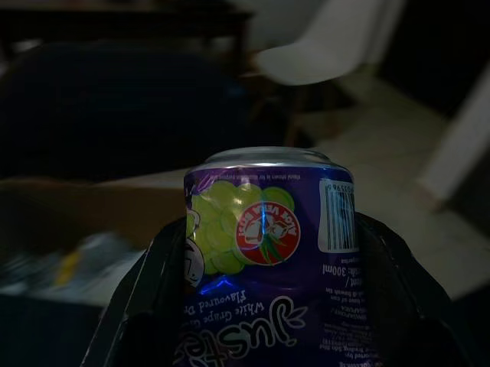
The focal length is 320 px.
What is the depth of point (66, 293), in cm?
45.9
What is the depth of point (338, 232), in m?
0.083
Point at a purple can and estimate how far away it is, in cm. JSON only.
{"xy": [274, 297], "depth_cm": 7.6}
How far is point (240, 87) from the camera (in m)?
0.594
